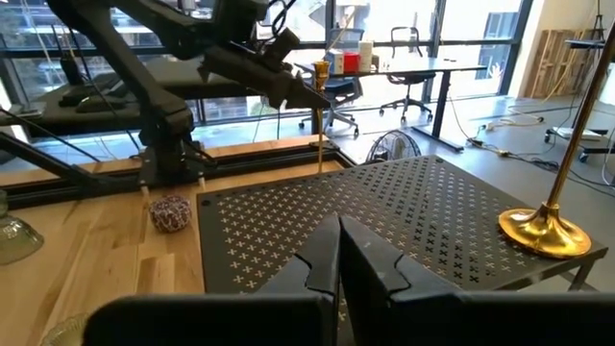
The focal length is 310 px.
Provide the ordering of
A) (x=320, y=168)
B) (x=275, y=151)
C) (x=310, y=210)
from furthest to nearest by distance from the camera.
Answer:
1. (x=275, y=151)
2. (x=320, y=168)
3. (x=310, y=210)

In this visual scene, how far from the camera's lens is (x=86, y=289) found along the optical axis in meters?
0.384

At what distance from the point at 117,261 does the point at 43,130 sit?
0.512 metres

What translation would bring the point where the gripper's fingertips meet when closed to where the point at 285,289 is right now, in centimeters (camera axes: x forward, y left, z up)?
(-5.1, 1.6, -0.3)

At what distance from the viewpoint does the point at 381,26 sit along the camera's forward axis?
358.4 cm

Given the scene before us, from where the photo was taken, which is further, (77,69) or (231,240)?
(77,69)

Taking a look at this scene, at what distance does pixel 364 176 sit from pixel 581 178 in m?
2.971

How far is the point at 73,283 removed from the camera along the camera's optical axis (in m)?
0.393

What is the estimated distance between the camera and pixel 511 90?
4690 mm

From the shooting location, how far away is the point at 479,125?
3558 millimetres

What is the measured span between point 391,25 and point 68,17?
3.663m

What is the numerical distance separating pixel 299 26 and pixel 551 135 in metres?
2.959

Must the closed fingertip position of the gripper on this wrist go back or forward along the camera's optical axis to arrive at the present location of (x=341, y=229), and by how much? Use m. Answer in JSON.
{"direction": "back", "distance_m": 0.018}

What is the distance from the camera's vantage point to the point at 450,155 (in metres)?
2.873

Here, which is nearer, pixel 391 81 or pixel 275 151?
pixel 275 151

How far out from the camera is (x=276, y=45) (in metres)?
0.489

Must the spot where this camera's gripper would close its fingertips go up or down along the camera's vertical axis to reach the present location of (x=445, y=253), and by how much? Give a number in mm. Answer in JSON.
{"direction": "down", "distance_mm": 45}

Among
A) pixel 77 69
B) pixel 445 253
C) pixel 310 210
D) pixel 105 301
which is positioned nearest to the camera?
pixel 445 253

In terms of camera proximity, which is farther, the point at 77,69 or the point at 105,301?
the point at 77,69

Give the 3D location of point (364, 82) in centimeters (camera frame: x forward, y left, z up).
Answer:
(377.8, -62.3, 111.2)

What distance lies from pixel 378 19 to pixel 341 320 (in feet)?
12.757

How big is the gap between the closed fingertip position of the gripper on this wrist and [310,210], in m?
0.194

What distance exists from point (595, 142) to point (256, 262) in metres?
3.777

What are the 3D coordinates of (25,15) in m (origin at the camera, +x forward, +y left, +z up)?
(2.675, 2.499, 1.368)

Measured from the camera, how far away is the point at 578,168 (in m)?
2.632

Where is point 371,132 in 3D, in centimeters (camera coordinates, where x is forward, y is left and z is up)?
(350.3, -65.3, 46.7)

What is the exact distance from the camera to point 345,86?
3269 millimetres
